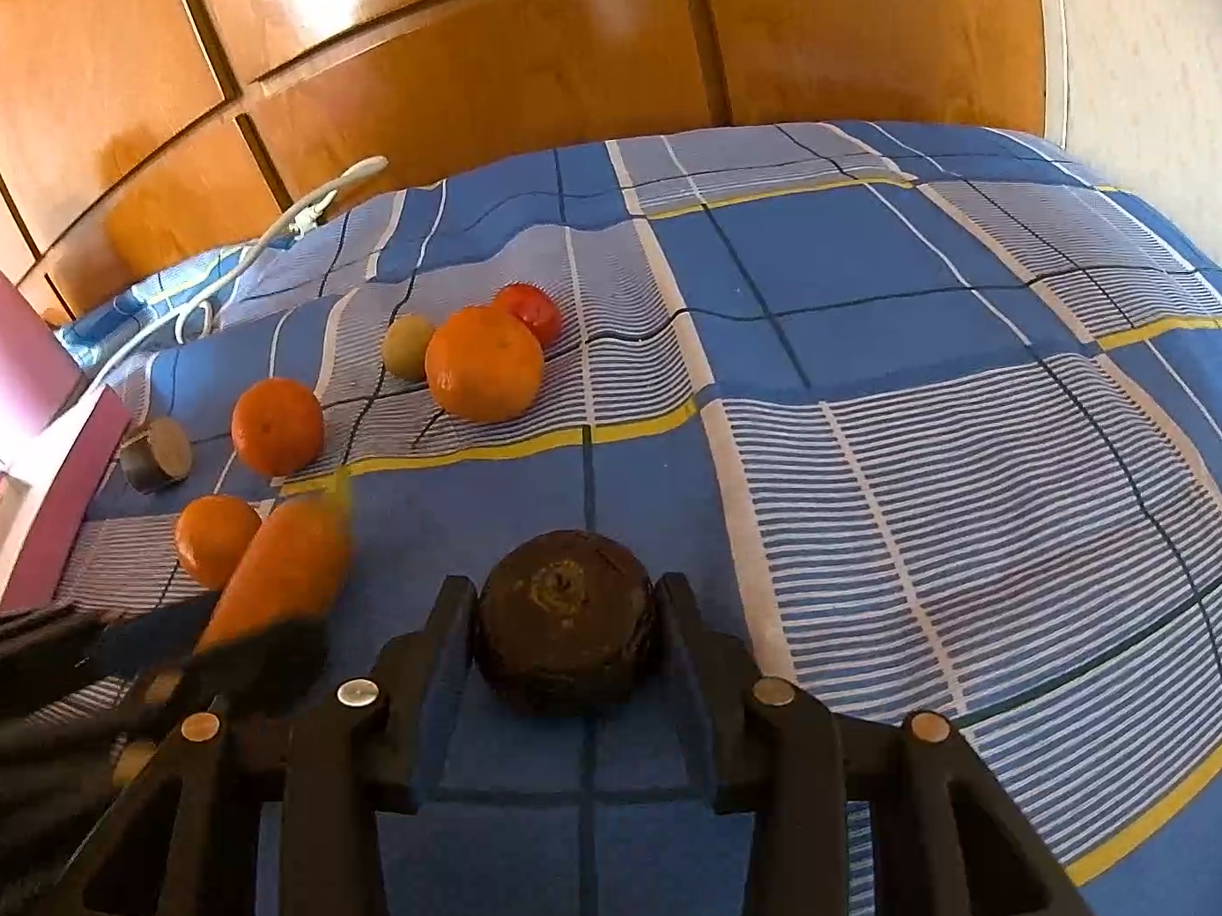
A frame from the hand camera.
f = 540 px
Q: If the true camera distance of the dark brown round fruit at (567, 602) were mistakenly recorded as the distance of the small yellow-green fruit at (406, 341), would the recorded value for the small yellow-green fruit at (406, 341) be too high or too low?
A) too high
B) too low
A: B) too low
Q: After applying np.flipud to the image, which would appear higher, the dark brown round fruit at (567, 602) or the red fruit at (523, 300)?
A) the red fruit
B) the dark brown round fruit
A: B) the dark brown round fruit
